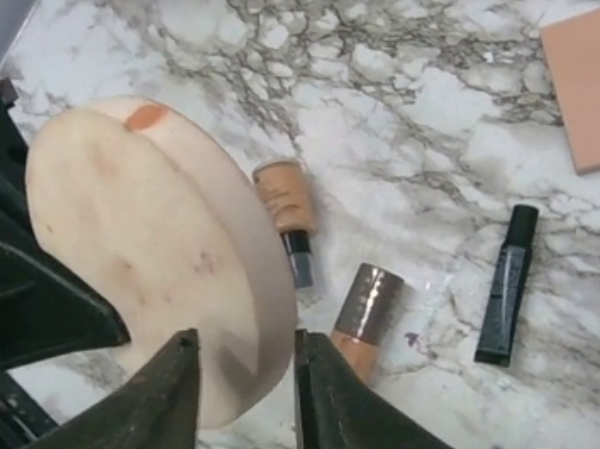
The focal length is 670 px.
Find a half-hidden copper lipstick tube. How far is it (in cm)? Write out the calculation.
Pixel: (365, 315)
Opposite edges: (341, 312), (385, 330)
Apparent span = √((385 - 341)² + (330 - 312)²) = 48 px
Physical span ≈ 3.0 cm
Distance from the camera = focal length × physical span / apparent span = 670 × 3.0 / 48 = 41.9 cm
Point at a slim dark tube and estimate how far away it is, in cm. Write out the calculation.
Pixel: (507, 285)
Opposite edges: (491, 363), (524, 205)
Apparent span = √((524 - 491)² + (363 - 205)²) = 161 px
Physical span ≈ 9.6 cm
Distance from the camera = focal length × physical span / apparent span = 670 × 9.6 / 161 = 40.0 cm
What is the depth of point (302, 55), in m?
0.52
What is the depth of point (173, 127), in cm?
14.2
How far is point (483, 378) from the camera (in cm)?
40.0
